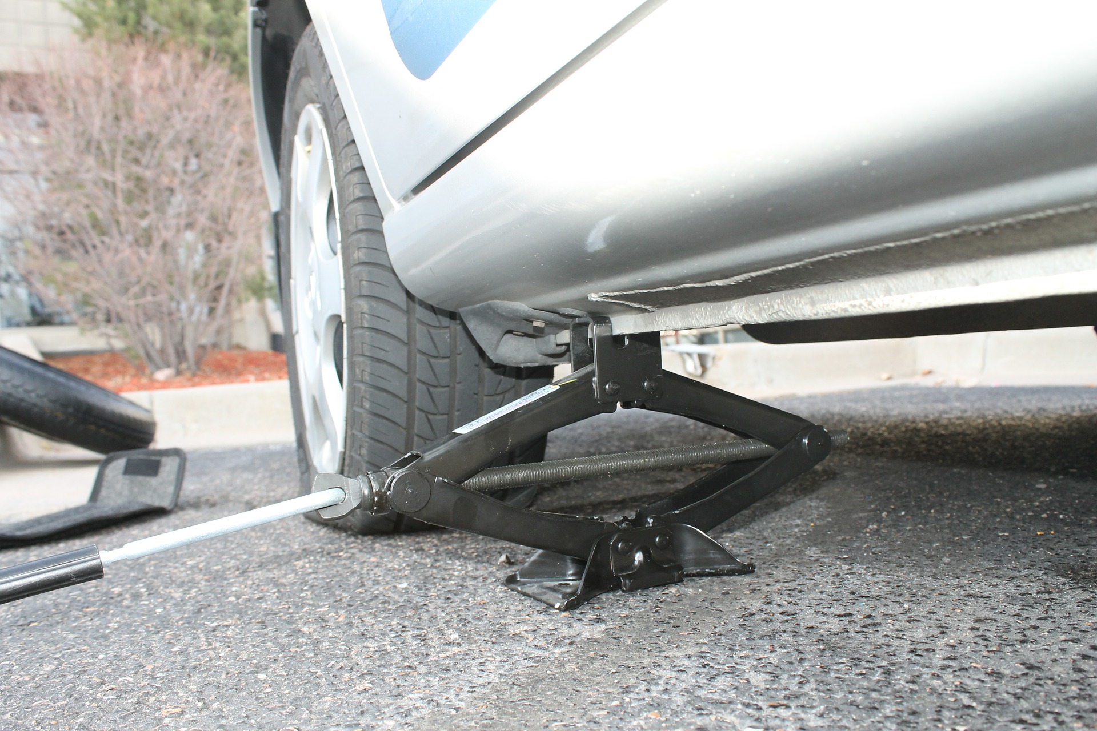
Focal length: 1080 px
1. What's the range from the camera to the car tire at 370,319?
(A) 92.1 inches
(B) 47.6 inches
B
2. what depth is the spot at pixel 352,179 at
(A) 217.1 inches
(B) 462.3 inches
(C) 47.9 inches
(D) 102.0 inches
C
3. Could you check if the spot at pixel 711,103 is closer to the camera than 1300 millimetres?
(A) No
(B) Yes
B
